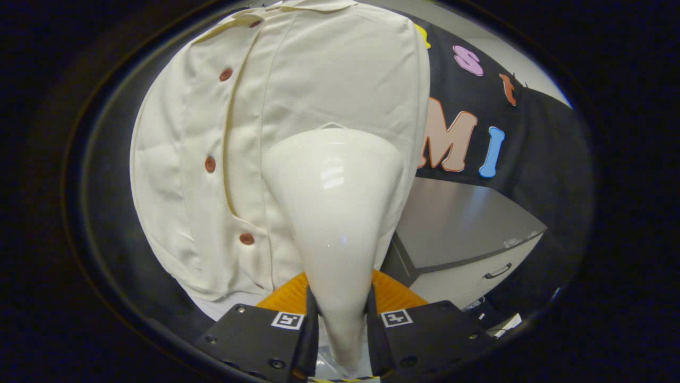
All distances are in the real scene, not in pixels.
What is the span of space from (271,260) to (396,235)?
13.6 cm

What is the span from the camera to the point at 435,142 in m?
0.49

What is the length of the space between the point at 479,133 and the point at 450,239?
606 mm

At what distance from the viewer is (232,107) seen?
0.10 m

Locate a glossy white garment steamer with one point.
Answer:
(334, 213)

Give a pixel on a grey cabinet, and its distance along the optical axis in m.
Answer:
[467,234], 0.188 m

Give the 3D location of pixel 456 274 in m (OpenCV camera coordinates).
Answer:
(0.133, 0.109, 0.149)

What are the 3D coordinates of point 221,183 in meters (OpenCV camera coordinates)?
(-0.105, -0.011, 0.117)

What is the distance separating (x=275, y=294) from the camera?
0.08 m

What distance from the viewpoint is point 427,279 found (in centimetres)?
14.1

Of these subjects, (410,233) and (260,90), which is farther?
(410,233)

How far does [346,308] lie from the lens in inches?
3.37

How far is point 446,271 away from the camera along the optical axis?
0.464 ft

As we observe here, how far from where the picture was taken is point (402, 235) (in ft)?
0.59

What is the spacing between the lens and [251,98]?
0.328 feet

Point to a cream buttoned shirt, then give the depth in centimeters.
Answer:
(212, 133), 10.4 centimeters

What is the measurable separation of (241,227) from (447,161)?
63.2cm

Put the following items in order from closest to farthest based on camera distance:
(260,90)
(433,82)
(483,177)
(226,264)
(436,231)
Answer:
(260,90)
(226,264)
(436,231)
(433,82)
(483,177)

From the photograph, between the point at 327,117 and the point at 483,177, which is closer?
the point at 327,117

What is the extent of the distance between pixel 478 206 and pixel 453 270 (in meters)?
0.23
